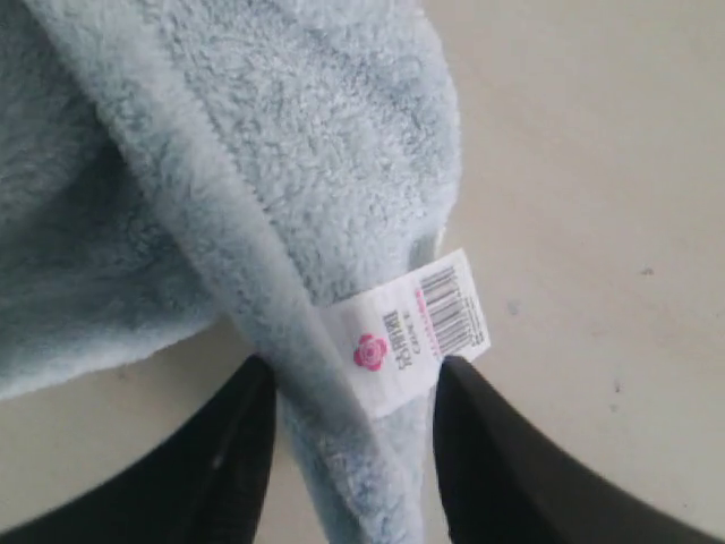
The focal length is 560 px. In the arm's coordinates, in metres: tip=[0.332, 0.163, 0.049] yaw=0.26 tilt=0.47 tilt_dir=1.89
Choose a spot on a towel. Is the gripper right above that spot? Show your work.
Towel: pixel (242, 159)
Going straight down, the gripper lands at: (359, 390)
Offset right in the image ≈ -0.026 m
Offset up in the image ≈ 0.050 m
Image right, in the arm's axes = (cos(yaw), sin(yaw)) = (cos(0.26), sin(0.26)) = (0.966, 0.257)
Image up, in the arm's axes = (-sin(yaw), cos(yaw)) = (-0.257, 0.966)
Move = offset right × image right + offset up × image up = -0.026 × (0.966, 0.257) + 0.050 × (-0.257, 0.966) = (-0.038, 0.042) m
Target = tip + move = (0.332, 0.163) + (-0.038, 0.042) = (0.294, 0.205) m
Length of the move = √((-0.038)² + 0.042²) = 0.057 m
Lined up (within 0.02 m)? 0.057 ≥ 0.02, so no
